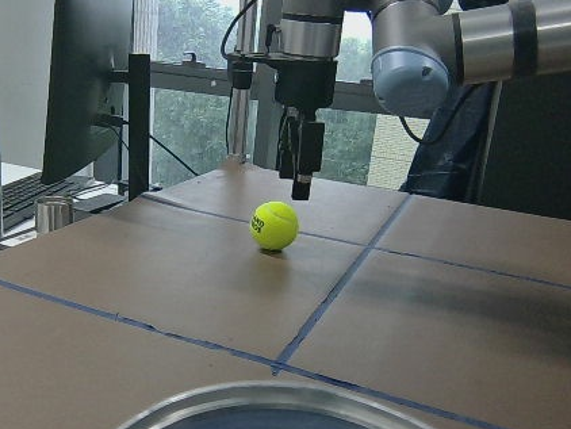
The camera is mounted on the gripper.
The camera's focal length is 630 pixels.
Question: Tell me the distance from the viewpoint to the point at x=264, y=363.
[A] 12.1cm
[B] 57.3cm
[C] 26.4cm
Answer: B

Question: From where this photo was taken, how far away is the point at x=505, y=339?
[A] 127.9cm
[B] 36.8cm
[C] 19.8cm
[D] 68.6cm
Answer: D

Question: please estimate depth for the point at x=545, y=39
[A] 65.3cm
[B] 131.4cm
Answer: A

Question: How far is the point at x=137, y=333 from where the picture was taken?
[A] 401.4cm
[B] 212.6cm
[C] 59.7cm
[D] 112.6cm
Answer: C

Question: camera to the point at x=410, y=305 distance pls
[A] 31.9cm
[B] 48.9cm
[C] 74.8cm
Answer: C

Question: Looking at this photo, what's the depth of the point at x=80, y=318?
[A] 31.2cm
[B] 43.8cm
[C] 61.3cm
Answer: C

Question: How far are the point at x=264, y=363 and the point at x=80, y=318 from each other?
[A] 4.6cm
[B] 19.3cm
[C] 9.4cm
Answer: B

